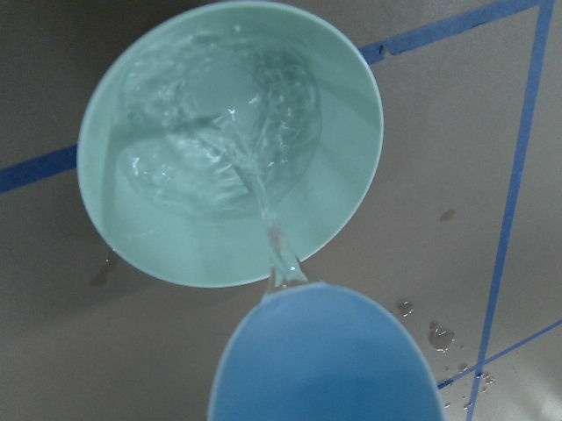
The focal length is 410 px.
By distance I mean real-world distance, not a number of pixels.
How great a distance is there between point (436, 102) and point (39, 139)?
19.9cm

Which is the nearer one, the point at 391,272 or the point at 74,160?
the point at 74,160

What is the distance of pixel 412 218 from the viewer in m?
0.274

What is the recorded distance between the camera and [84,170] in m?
0.131

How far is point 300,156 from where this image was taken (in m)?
0.203

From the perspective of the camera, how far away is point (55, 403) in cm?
24.9

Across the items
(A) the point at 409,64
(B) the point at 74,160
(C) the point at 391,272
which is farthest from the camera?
(C) the point at 391,272

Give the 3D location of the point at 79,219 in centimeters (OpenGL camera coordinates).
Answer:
(-9.4, -0.5, -18.9)

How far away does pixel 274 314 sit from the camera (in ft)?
0.502

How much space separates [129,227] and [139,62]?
6.4 cm

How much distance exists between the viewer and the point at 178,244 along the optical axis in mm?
183

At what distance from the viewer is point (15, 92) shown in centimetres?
15.3

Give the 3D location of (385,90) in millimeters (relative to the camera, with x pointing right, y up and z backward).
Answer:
(55, 62, -213)

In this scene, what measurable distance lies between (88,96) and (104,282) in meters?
0.099

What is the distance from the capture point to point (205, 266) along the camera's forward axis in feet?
0.604

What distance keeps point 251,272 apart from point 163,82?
9.1 centimetres

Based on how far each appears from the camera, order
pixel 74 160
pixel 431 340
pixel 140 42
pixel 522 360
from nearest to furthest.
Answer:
1. pixel 140 42
2. pixel 74 160
3. pixel 431 340
4. pixel 522 360

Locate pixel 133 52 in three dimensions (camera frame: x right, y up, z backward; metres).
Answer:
(-0.043, 0.046, -0.117)

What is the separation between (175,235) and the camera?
7.29 inches

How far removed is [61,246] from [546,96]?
295mm

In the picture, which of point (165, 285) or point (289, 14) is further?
point (165, 285)

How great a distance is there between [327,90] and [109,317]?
169 millimetres

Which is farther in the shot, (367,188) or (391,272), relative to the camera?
(391,272)
